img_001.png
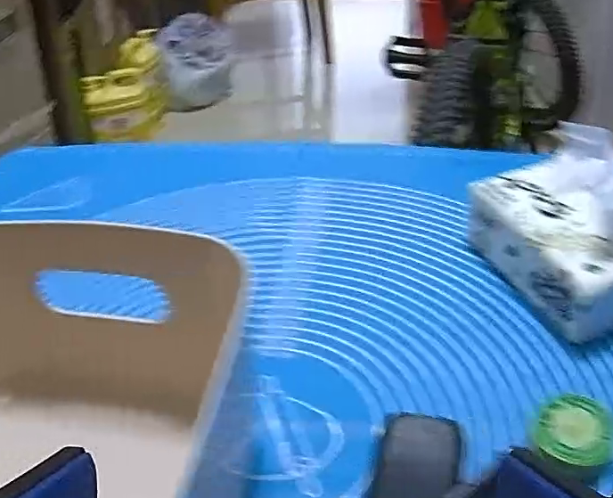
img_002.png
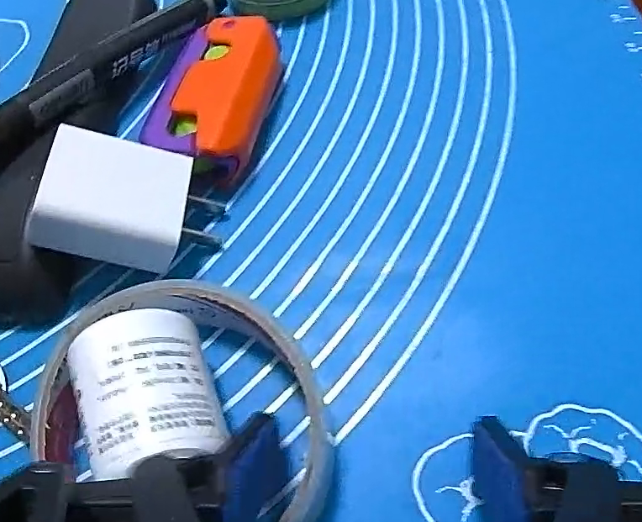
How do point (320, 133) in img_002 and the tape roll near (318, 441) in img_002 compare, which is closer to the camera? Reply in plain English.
Weighing point (320, 133) in img_002 against the tape roll near (318, 441) in img_002 for camera distance, the nearer is the tape roll near (318, 441) in img_002.
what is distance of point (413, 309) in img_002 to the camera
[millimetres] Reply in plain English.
The z-distance from the camera to point (413, 309) in img_002 is 186mm.
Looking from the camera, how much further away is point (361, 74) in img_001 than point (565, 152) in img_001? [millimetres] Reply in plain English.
The camera's distance to point (361, 74) in img_001 is greater than its distance to point (565, 152) in img_001 by 1585mm.
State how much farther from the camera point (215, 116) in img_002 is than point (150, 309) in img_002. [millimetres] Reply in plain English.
Point (215, 116) in img_002 sits deeper in the scene than point (150, 309) in img_002, by 47mm.
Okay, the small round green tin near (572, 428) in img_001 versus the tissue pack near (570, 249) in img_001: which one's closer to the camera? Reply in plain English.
Checking the small round green tin near (572, 428) in img_001 against the tissue pack near (570, 249) in img_001, the one with less depth is the small round green tin.
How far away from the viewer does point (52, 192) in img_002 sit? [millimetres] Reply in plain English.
From where the picture was taken, point (52, 192) in img_002 is about 172mm away.
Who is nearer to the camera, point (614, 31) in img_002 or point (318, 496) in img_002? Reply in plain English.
Between point (318, 496) in img_002 and point (614, 31) in img_002, the nearer to the camera turns out to be point (318, 496) in img_002.
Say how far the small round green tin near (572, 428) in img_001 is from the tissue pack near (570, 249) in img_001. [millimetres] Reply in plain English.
The vector from the small round green tin near (572, 428) in img_001 to the tissue pack near (570, 249) in img_001 has a length of 121mm.
